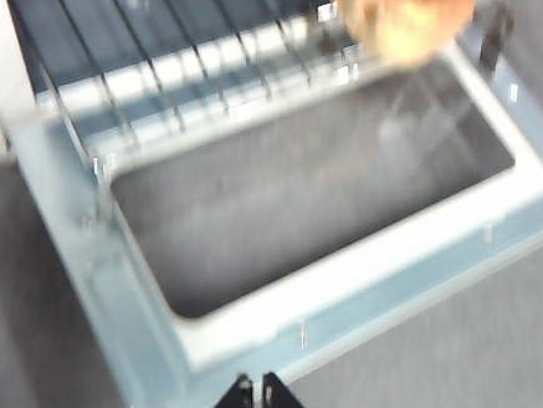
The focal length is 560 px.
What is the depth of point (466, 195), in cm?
32.1
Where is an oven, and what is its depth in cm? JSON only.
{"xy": [259, 193], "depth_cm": 34.2}
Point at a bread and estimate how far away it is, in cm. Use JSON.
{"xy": [403, 5], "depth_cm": 25.7}
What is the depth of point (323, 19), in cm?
32.4
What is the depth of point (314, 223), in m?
0.342
